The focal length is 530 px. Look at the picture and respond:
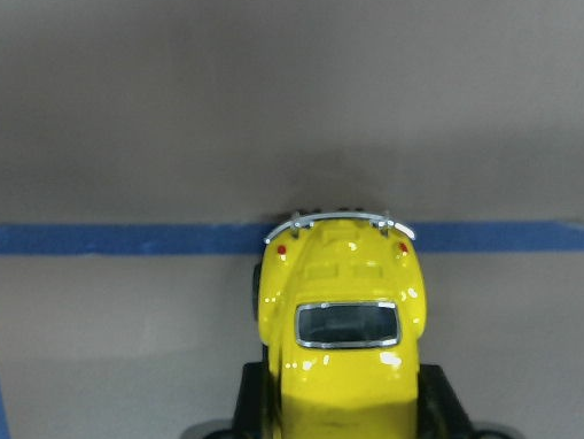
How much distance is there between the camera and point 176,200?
0.518 feet

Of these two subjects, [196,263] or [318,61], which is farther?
[196,263]

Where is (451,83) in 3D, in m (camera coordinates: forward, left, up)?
(0.145, -0.044, 0.038)

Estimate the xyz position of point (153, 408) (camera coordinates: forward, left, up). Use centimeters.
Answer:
(18.2, 4.7, -6.4)

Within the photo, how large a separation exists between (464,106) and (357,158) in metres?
0.033

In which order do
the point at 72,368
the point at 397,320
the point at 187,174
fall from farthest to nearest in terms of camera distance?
the point at 72,368 → the point at 187,174 → the point at 397,320

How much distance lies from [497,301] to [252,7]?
11.4 cm

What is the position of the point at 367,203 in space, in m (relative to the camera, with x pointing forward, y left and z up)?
(0.157, -0.022, 0.005)

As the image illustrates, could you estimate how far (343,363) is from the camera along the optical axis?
130 millimetres

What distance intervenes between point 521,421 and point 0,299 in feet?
0.576

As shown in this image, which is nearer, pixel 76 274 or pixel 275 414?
pixel 275 414

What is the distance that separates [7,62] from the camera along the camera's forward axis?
14.6 cm

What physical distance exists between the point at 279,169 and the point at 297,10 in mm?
44

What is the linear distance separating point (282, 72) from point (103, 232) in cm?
7.2

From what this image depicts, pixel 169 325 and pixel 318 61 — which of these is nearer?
pixel 318 61

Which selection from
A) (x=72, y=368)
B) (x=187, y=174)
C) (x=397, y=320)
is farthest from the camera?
(x=72, y=368)

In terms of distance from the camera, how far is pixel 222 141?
0.498 ft

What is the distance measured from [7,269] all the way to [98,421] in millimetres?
60

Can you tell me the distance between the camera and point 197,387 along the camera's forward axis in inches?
7.04

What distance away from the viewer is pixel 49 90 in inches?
5.82

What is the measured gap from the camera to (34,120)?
15.1cm

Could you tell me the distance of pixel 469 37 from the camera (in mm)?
142

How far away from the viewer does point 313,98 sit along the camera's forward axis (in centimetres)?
14.7
